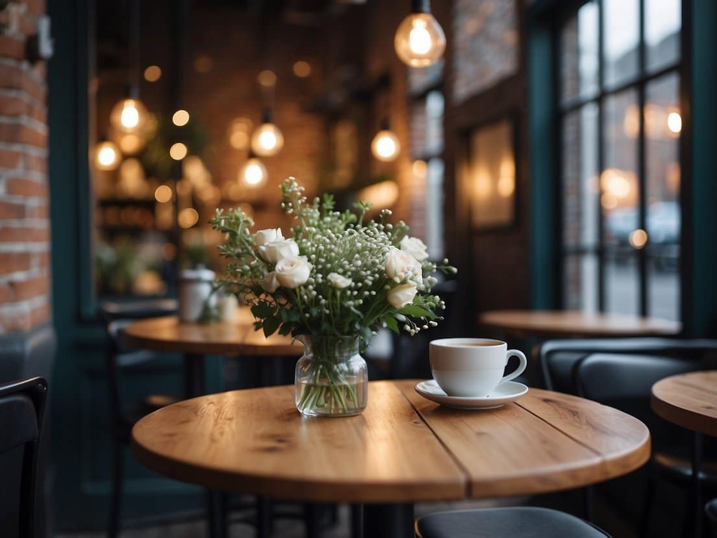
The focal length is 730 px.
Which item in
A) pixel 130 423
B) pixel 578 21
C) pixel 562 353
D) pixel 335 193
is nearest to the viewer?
pixel 562 353

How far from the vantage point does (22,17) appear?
2.30 meters

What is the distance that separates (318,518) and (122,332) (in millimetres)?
999

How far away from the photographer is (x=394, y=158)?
641 centimetres

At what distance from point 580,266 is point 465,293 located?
1264mm

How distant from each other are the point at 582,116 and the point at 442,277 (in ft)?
5.20

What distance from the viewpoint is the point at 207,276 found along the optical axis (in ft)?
8.55

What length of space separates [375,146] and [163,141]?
3.65 meters

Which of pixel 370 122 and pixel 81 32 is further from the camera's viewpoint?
pixel 370 122

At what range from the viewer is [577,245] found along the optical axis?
13.0 ft

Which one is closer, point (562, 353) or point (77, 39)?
point (562, 353)

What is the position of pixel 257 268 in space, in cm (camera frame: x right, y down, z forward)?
(-18, 0, 128)

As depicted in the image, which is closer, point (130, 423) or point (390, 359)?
point (130, 423)

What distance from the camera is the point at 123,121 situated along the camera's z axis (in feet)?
13.2

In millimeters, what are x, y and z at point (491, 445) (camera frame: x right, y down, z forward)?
(192, 256, 1055)

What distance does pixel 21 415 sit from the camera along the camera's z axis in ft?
3.79

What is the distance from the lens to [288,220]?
8459 mm

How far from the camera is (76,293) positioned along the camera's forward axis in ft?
10.4

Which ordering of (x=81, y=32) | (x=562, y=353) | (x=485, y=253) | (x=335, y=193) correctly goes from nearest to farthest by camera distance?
(x=562, y=353)
(x=81, y=32)
(x=485, y=253)
(x=335, y=193)

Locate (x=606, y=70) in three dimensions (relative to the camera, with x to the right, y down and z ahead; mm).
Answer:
(1231, -986, 3613)

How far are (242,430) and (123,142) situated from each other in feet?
24.8

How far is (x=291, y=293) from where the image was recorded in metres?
1.24

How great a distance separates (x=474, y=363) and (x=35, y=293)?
172 centimetres
